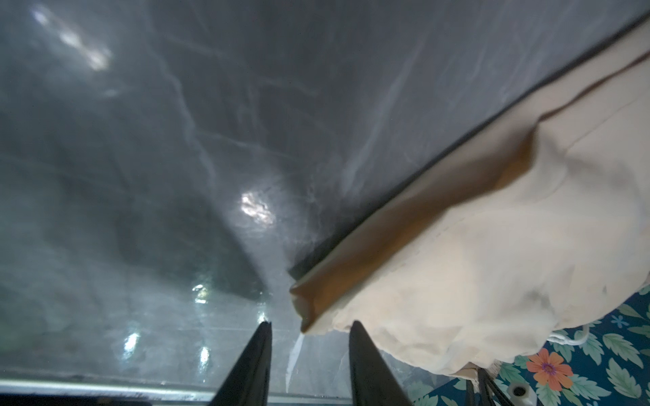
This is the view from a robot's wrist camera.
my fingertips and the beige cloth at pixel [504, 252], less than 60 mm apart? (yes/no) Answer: no
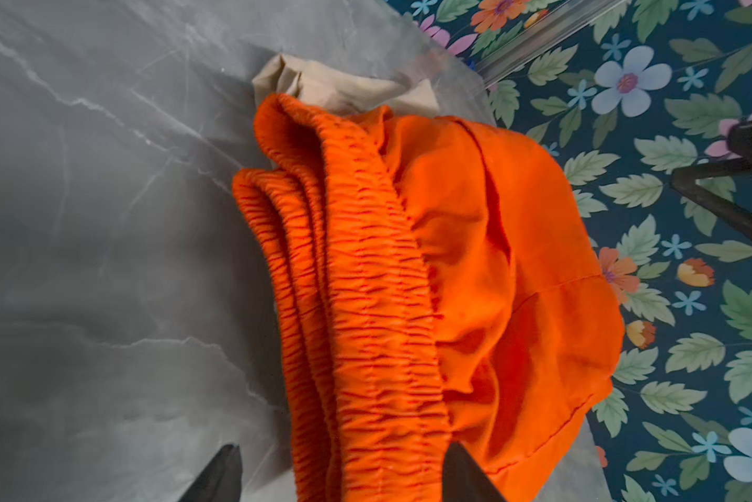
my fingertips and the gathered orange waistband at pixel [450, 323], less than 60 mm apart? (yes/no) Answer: no
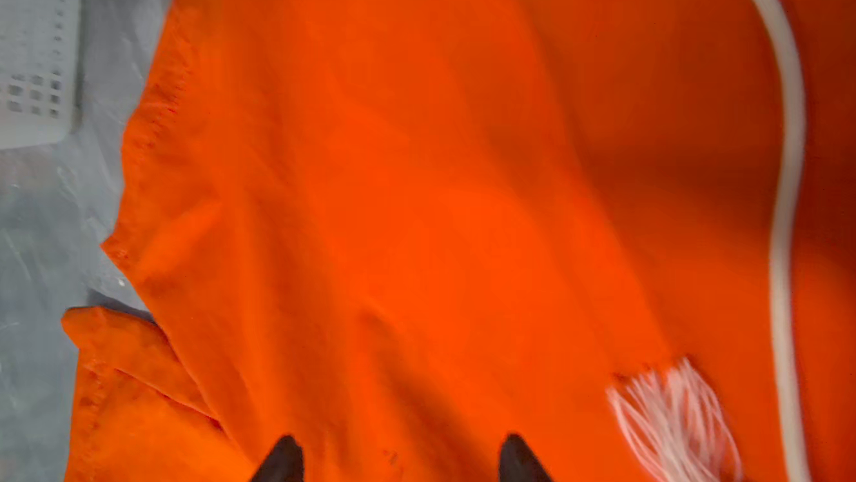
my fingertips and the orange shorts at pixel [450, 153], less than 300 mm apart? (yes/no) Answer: yes
